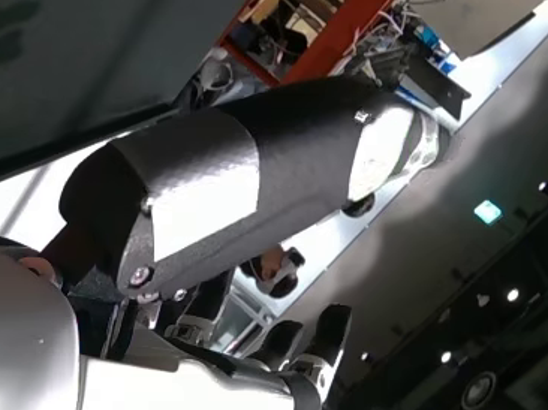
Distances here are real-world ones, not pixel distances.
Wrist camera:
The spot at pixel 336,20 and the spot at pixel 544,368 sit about 3.76 meters from each other.
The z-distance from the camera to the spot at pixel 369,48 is 1.76 meters.
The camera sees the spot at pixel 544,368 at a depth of 4.44 meters.
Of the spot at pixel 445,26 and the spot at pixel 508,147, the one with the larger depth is the spot at pixel 508,147.
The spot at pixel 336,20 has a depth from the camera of 1.55 meters.
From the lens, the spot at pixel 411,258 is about 5.04 meters away.
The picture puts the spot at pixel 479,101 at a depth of 4.54 meters.
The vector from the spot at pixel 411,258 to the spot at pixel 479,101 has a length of 1.39 meters.
